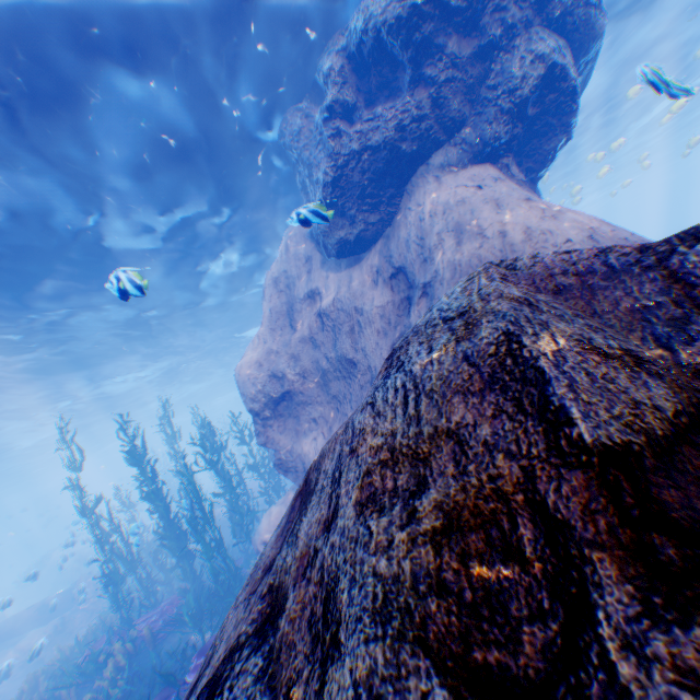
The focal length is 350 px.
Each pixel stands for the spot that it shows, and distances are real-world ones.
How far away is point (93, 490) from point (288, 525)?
233ft

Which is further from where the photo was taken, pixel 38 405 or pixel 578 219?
pixel 38 405

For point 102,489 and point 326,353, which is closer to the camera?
point 326,353

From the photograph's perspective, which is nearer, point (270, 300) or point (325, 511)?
point (325, 511)

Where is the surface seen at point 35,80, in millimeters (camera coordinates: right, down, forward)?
(-5696, -4884, 6340)

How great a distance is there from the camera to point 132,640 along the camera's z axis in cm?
999

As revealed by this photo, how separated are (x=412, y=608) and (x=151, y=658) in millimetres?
12489

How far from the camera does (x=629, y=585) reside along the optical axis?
0.82 m

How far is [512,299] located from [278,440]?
28.7 ft

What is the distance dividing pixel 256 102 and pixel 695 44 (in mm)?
23520

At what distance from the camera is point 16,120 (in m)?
6.80

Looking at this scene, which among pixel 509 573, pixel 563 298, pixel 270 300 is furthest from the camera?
pixel 270 300

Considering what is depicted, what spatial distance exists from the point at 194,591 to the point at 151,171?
12.9m

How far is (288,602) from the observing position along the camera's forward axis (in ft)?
4.84

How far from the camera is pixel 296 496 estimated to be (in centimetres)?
261

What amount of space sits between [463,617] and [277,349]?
9.45 meters

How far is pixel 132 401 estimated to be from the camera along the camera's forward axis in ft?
110

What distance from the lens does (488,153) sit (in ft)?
23.9

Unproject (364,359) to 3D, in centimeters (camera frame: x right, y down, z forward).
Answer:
(35, 22, 829)

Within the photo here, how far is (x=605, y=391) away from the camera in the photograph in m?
1.18

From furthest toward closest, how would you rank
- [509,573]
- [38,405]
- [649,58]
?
[38,405] → [649,58] → [509,573]

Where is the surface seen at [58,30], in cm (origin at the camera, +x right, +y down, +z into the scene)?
(-487, -534, 584)

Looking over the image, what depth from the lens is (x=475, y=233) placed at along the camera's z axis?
20.3 feet
